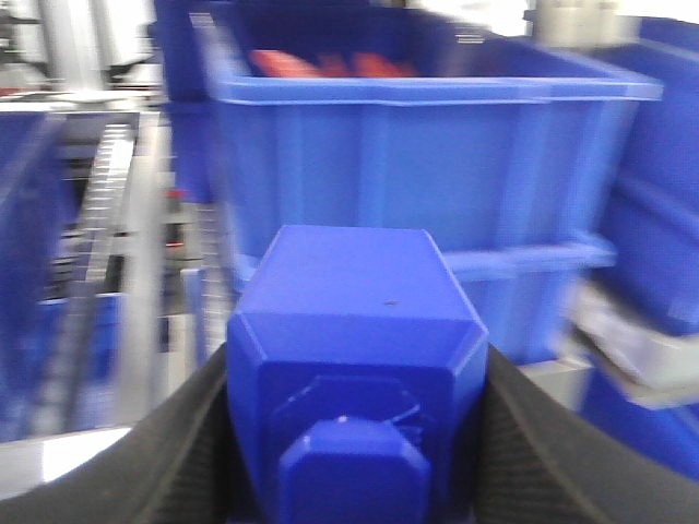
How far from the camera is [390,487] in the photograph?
0.082 metres

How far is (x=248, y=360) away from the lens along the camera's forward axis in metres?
0.086

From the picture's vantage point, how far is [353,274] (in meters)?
0.110

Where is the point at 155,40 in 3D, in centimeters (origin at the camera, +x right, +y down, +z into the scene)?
(-30.2, -31.8, 84.8)

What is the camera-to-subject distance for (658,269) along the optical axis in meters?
0.588

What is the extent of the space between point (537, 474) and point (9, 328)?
51.6 cm

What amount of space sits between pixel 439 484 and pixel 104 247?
2.347ft

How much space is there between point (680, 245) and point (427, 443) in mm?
578

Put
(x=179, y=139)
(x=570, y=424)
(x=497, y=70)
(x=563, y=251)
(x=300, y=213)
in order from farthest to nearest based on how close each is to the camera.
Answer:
(x=179, y=139)
(x=497, y=70)
(x=563, y=251)
(x=300, y=213)
(x=570, y=424)

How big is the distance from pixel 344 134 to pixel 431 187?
86mm

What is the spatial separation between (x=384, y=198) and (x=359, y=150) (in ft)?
0.165

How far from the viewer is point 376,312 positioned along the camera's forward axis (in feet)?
0.308

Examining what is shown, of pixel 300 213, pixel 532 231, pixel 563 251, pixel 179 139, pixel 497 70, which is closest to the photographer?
pixel 300 213

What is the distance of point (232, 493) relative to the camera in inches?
3.85

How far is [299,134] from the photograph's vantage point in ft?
1.338

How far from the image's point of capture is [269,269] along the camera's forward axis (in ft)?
0.368

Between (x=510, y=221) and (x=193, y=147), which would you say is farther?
(x=193, y=147)

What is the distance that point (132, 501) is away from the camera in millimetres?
64

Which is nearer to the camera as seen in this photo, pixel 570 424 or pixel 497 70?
pixel 570 424

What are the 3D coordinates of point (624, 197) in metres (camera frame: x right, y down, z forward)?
(0.313, -0.054, 0.621)

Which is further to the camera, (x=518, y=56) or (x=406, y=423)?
(x=518, y=56)

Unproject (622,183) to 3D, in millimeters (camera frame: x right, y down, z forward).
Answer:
(314, -70, 628)

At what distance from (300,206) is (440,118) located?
0.417 ft
